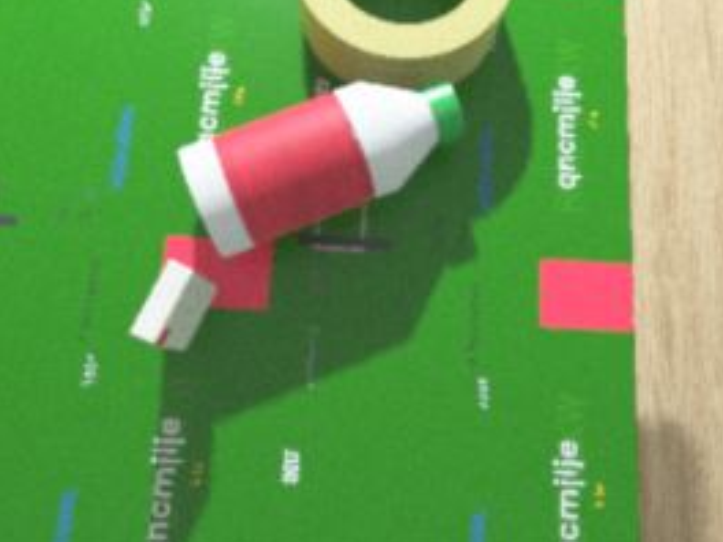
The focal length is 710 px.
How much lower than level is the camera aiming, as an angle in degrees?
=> 81
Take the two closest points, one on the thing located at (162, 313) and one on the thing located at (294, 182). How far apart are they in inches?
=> 0.5
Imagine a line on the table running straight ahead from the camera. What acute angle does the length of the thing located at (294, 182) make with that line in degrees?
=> 66
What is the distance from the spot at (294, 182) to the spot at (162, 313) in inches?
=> 3.1
